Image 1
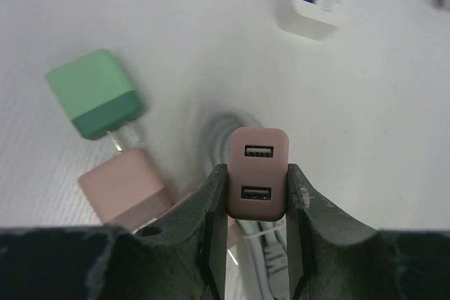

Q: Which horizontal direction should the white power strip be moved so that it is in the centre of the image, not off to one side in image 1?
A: left
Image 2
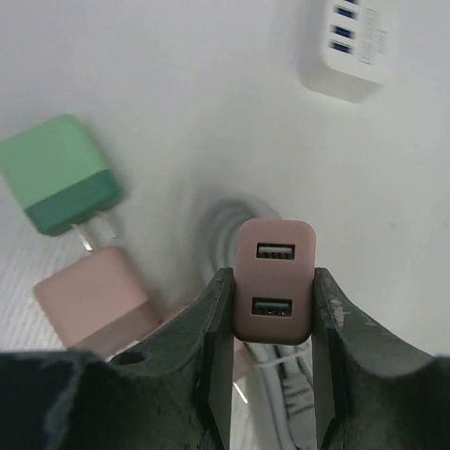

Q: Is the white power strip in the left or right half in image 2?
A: right
